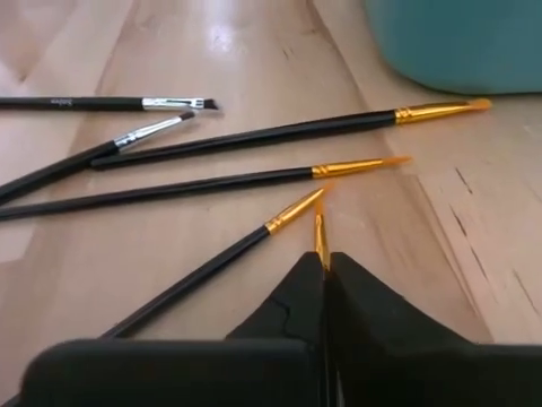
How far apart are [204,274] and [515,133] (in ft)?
0.343

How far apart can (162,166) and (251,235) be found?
0.133 ft

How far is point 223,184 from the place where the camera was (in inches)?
4.22

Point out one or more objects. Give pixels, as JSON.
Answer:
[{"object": "gold-ferruled brush", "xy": [320, 239]}, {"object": "brushes", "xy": [198, 182]}]

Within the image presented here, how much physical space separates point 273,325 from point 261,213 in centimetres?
4.3

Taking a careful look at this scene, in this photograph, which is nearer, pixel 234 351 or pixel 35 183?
pixel 234 351

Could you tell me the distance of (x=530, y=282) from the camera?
81 millimetres

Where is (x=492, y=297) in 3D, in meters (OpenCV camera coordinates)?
(0.051, 0.022, 0.080)

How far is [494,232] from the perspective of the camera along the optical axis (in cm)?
9.0

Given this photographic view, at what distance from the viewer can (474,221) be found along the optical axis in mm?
93

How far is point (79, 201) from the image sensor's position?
10.7 centimetres

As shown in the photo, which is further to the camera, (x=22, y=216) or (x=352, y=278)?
(x=22, y=216)

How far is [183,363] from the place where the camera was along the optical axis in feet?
0.113

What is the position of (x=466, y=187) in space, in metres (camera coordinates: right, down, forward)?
(0.056, -0.005, 0.100)

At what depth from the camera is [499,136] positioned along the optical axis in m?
0.112

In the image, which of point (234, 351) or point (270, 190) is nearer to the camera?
point (234, 351)

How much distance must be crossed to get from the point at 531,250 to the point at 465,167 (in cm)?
3.0

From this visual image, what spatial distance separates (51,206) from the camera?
10.7 cm
